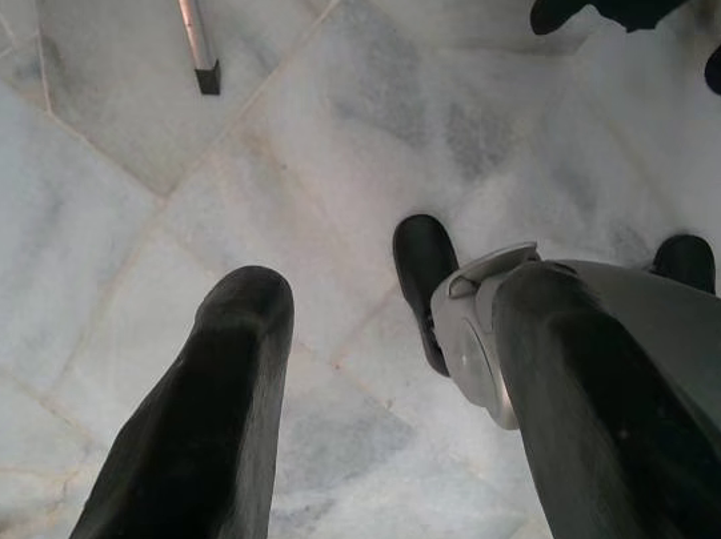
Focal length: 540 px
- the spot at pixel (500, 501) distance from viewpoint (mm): 655
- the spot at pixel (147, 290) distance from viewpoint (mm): 626
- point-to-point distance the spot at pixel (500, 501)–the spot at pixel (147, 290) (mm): 497
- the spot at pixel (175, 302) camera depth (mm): 627
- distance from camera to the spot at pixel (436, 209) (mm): 619
